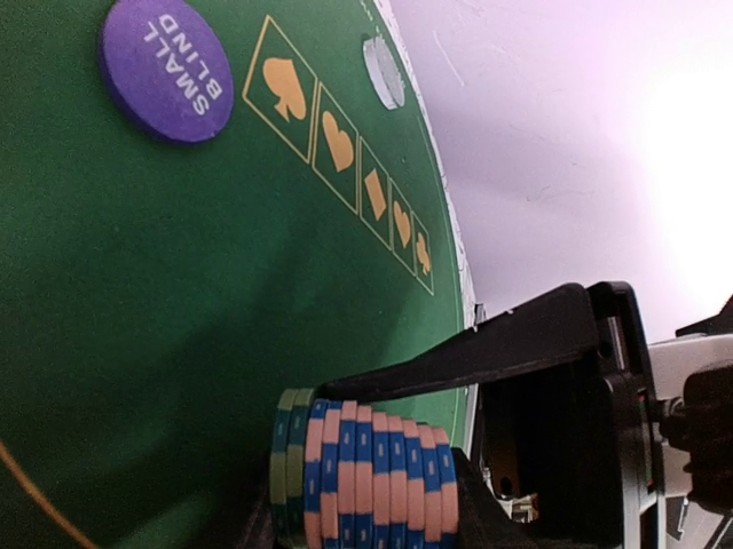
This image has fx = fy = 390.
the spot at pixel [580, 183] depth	50.5 centimeters
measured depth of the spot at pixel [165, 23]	8.0 centimeters
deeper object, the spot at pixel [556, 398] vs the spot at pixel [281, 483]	The spot at pixel [556, 398]
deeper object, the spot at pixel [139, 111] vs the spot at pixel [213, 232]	The spot at pixel [213, 232]
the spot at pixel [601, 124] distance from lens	45.7 centimeters
